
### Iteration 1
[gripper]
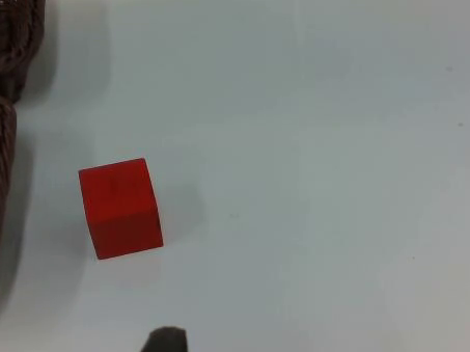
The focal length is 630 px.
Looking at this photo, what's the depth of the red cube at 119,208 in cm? approximately 42.9 cm
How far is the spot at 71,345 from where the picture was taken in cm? approximately 41.3 cm
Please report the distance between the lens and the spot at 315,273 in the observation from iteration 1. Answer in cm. approximately 45.1 cm

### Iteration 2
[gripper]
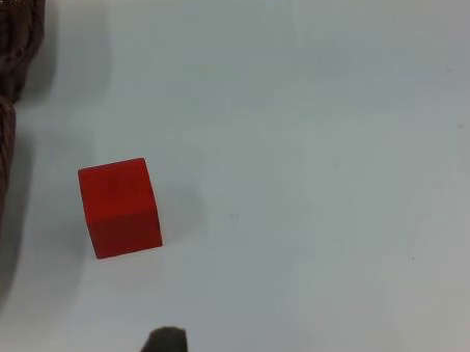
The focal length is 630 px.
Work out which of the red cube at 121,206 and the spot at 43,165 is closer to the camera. the red cube at 121,206
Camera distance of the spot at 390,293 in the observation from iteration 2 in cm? approximately 44.2 cm
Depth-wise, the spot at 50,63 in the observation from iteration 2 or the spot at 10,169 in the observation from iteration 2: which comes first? the spot at 10,169 in the observation from iteration 2
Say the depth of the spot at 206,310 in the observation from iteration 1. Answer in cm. approximately 43.1 cm
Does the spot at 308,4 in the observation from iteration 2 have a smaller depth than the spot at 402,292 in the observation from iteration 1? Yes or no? no
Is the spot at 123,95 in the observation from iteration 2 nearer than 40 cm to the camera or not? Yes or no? no
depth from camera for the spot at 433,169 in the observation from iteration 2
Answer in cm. approximately 52.1 cm
